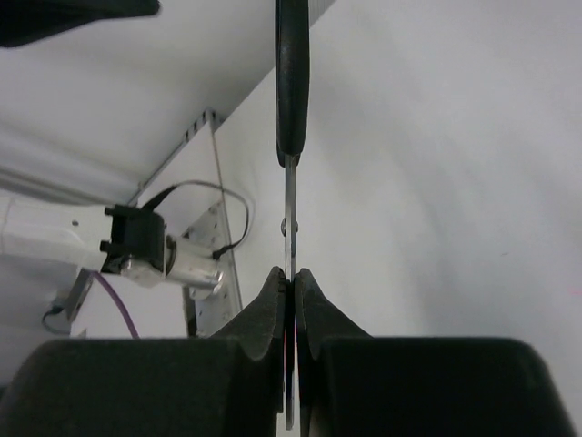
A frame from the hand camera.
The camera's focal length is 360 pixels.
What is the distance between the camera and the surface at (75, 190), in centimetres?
80.6 centimetres
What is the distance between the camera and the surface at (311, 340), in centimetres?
7.6 centimetres
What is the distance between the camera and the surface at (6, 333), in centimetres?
122.0 centimetres
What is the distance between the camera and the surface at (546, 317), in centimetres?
25.2 centimetres
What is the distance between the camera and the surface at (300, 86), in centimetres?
10.7 centimetres
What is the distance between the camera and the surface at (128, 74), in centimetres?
63.4 centimetres
